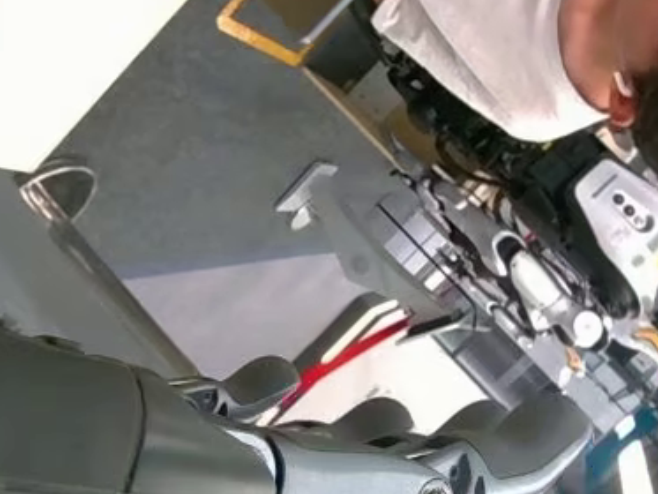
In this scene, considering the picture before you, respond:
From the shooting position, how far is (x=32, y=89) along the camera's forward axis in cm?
54.3

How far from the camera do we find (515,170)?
1842 millimetres

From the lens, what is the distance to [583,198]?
5.495 feet

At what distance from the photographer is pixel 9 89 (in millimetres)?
526

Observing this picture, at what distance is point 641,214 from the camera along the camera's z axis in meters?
1.615

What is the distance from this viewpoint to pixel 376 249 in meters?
3.362

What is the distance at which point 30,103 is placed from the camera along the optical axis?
552 millimetres
